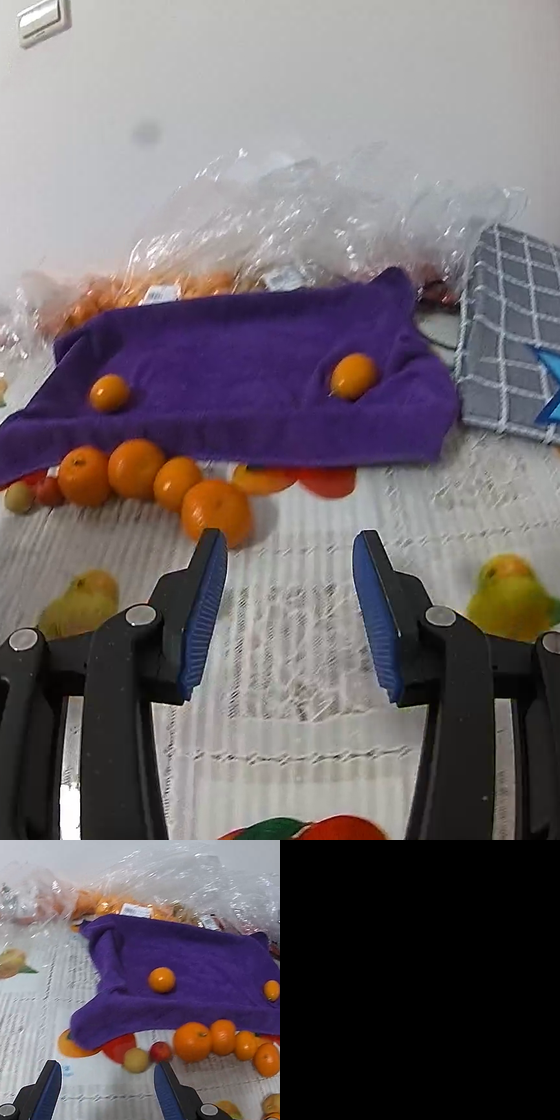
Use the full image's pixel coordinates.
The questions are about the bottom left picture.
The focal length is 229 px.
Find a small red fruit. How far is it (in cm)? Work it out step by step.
Pixel: (160, 1051)
Opposite edges: (148, 1053), (171, 1049)
Size in pixels = sqrt((171 - 148)^2 + (1053 - 1049)^2) = 23 px
Physical size ≈ 2.3 cm
Depth = focal length * physical size / size in pixels = 229 * 2.3 / 23 = 22.9 cm
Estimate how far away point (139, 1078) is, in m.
0.213
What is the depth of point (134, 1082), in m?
0.209
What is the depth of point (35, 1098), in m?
0.083
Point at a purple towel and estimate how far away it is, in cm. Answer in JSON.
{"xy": [193, 969], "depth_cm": 34.2}
